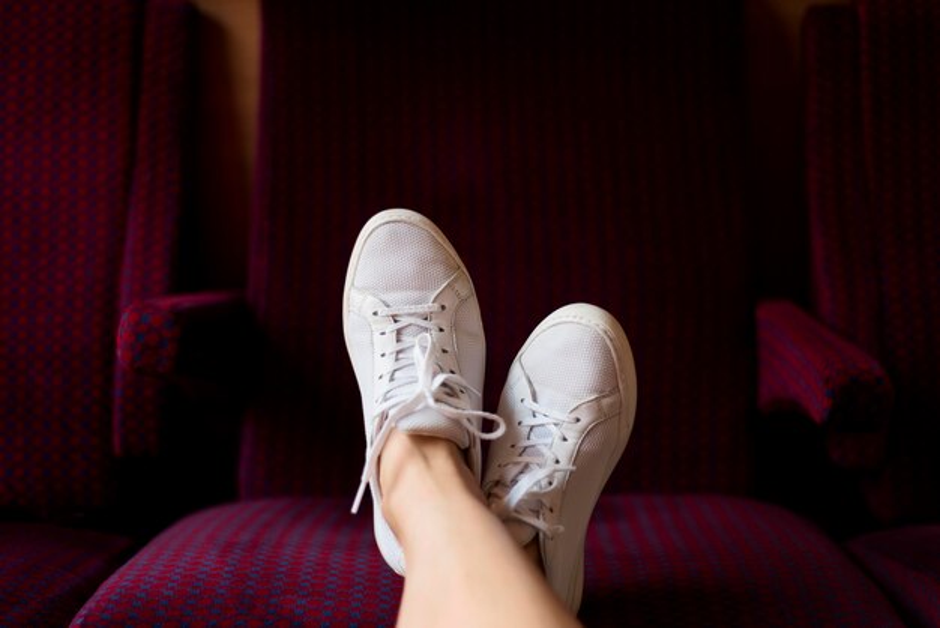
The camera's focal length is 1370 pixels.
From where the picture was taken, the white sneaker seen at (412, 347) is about 93.2 centimeters away.
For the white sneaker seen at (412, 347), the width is 9.3 centimeters.
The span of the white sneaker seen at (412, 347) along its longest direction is 25.0 centimeters.
